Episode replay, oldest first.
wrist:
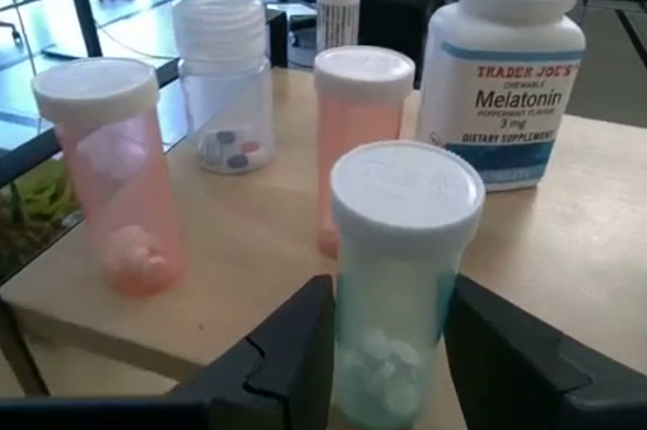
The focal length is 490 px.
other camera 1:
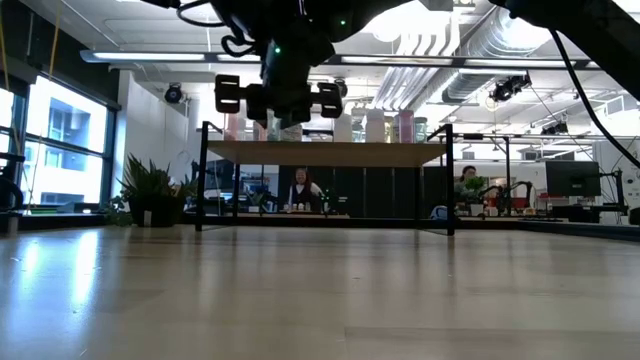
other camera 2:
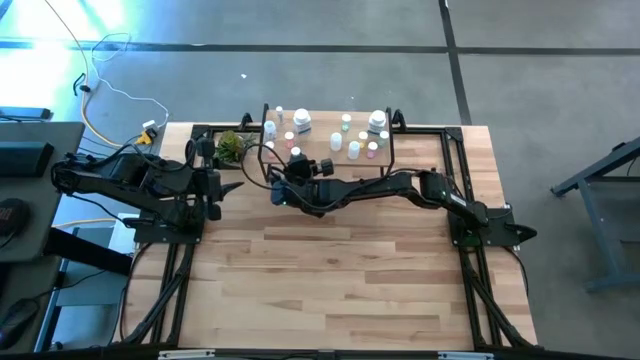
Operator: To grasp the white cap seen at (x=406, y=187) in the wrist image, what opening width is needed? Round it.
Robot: 3 cm.
